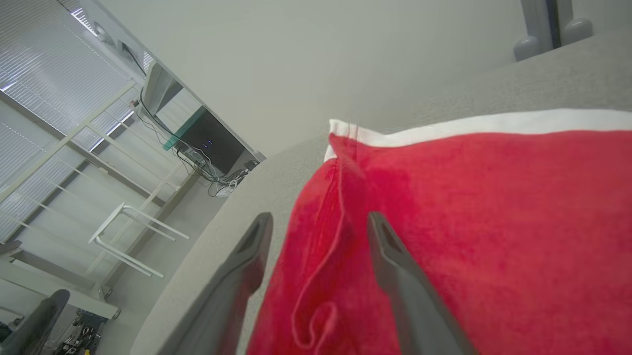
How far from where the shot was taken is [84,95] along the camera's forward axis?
2117 mm

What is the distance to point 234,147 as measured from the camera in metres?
2.233

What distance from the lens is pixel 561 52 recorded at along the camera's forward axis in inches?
7.73

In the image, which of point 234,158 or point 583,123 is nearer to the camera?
point 583,123

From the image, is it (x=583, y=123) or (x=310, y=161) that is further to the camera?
(x=310, y=161)

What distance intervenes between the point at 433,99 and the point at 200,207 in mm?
2102

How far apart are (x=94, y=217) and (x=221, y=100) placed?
2256 millimetres

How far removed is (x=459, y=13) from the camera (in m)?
0.443

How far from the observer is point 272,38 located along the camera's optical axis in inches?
25.04

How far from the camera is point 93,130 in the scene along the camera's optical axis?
2162mm

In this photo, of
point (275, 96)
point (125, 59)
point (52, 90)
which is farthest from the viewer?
point (52, 90)

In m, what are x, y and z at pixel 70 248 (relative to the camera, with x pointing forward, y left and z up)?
(2.162, 2.265, -0.475)

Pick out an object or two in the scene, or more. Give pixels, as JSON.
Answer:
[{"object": "red cloth", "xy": [493, 222]}]

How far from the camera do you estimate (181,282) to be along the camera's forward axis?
1.230 ft

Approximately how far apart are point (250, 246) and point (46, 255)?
3.101 metres

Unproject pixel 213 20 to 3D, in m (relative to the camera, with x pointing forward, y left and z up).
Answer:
(0.661, 0.284, 0.488)

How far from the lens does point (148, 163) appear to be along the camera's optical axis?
2458mm

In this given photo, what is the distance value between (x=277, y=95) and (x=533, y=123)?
0.747 metres
